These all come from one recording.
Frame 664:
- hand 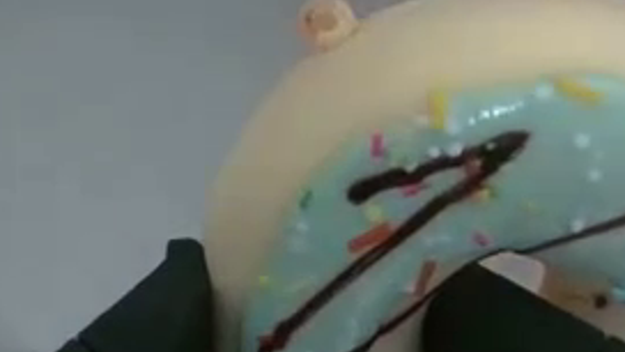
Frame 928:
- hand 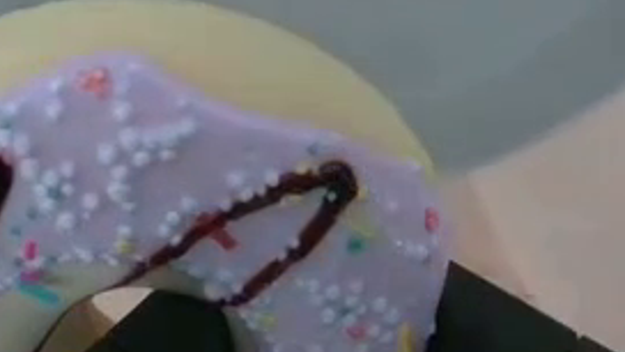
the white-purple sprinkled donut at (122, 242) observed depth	8cm
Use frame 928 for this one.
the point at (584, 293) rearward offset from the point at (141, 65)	13cm
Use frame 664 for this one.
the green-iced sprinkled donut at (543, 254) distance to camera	9cm
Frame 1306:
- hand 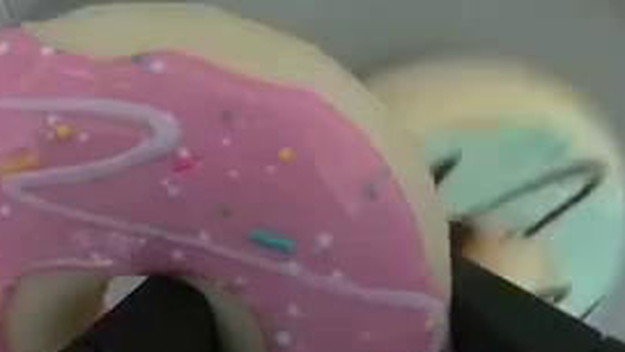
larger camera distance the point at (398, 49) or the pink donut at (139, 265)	the point at (398, 49)
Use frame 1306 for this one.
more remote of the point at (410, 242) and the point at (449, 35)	the point at (449, 35)
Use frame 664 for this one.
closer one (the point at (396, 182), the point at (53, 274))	the point at (396, 182)
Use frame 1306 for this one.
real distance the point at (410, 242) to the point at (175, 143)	3cm
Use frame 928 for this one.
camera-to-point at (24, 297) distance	8cm
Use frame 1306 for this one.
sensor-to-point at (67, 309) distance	8cm
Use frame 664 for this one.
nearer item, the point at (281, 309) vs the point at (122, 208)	the point at (281, 309)
